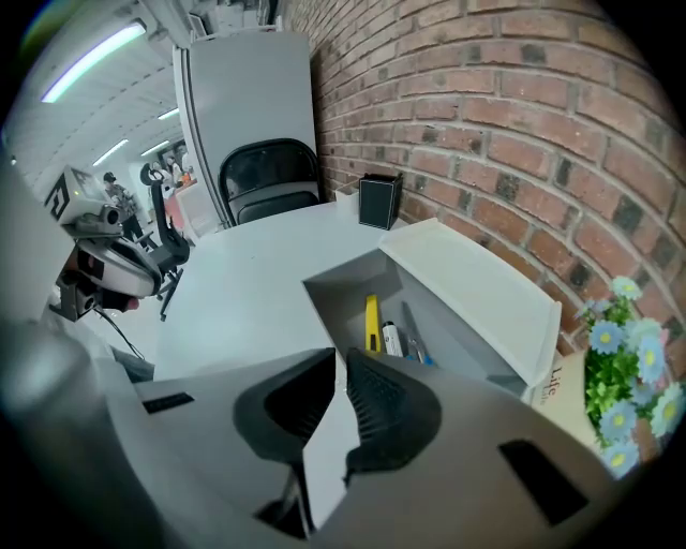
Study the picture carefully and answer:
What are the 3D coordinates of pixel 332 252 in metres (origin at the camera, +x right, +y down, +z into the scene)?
(-0.024, -0.039, 0.332)

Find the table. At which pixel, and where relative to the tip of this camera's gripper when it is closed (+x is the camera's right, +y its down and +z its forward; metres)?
[248, 269], offset (-0.189, -0.057, 0.195)

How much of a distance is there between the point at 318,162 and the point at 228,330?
3.263 feet

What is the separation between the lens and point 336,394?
14.9cm

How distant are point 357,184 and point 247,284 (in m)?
0.450

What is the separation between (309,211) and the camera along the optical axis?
501 millimetres

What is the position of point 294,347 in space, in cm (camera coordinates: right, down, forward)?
(-6.3, 9.7, 18.8)

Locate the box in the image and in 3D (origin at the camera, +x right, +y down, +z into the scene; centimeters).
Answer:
(345, 297), at (0.2, 3.8, 23.1)

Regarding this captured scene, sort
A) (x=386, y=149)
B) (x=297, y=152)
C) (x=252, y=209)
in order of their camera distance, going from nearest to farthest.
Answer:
(x=386, y=149)
(x=297, y=152)
(x=252, y=209)

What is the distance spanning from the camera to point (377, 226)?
1.313 feet

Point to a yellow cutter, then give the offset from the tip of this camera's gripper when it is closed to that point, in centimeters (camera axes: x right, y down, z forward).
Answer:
(372, 323), offset (4.2, 1.2, 8.9)

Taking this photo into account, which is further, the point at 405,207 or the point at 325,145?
the point at 325,145

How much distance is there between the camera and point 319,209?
51.0cm

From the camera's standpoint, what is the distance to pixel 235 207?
2.009 ft

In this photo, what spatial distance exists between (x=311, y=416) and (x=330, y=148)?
2.987 feet

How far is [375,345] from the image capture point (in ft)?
0.567

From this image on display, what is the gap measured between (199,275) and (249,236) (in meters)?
0.166

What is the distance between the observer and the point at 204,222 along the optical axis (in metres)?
1.173

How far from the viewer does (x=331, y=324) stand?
0.206m

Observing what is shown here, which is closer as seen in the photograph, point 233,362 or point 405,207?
point 233,362
